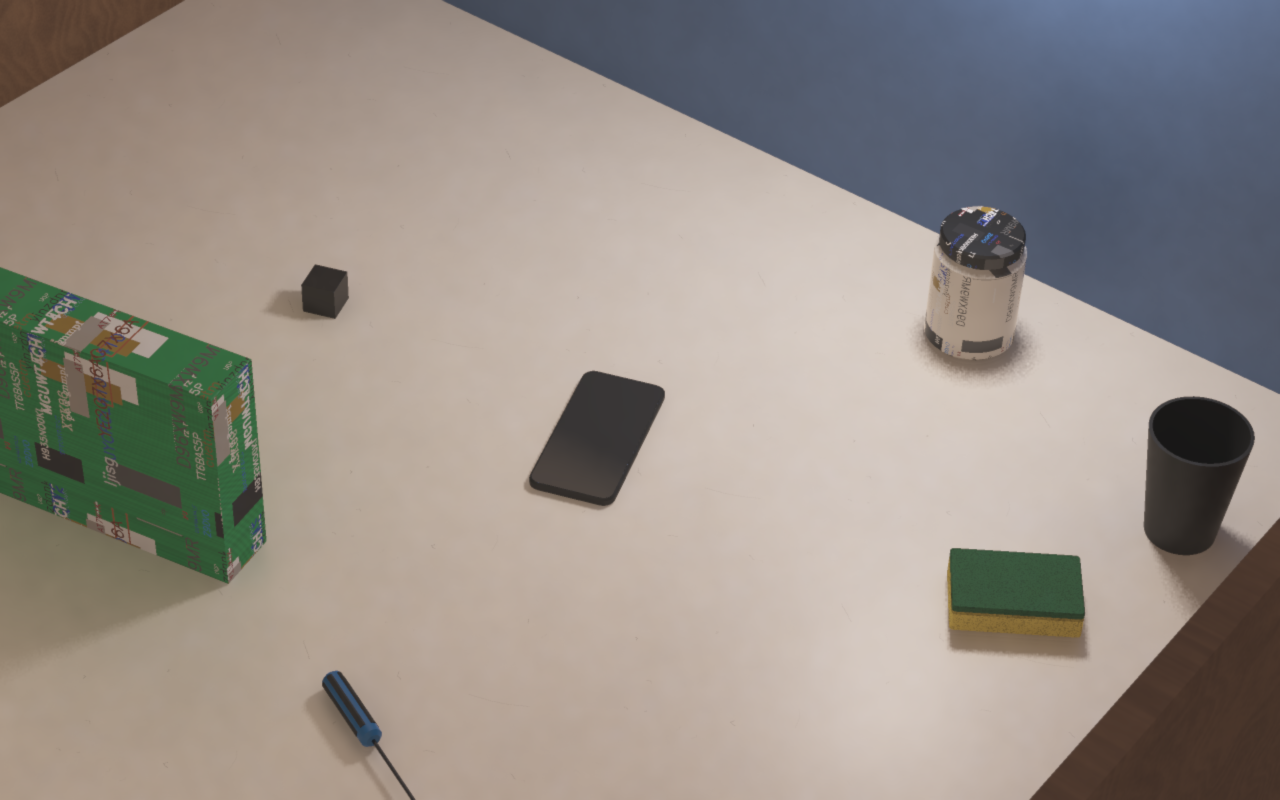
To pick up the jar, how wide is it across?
8 cm
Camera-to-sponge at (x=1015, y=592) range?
207 cm
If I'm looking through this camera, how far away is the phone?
221 cm
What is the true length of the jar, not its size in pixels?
13 cm
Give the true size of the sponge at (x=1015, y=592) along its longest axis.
10 cm
